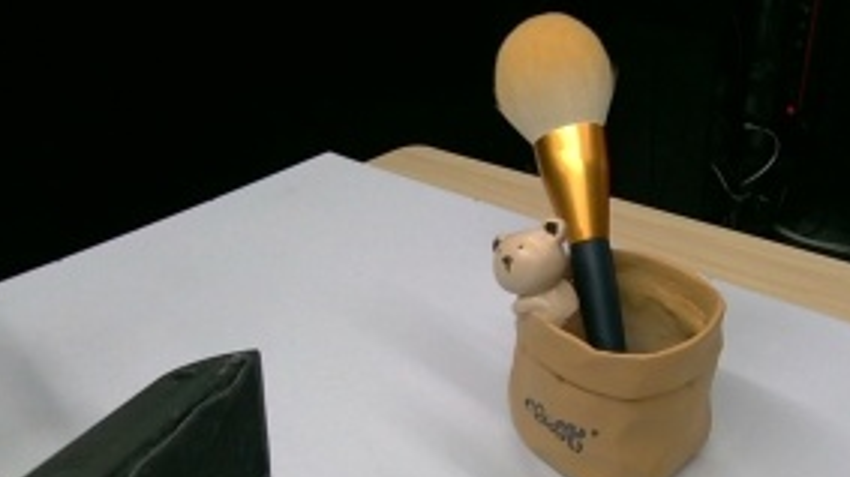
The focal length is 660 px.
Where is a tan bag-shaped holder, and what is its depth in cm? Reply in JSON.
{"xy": [608, 409], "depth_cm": 23.1}
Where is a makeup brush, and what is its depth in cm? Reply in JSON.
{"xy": [554, 76], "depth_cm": 25.7}
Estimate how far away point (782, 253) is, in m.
0.444
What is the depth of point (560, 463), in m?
0.264
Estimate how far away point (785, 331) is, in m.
0.337
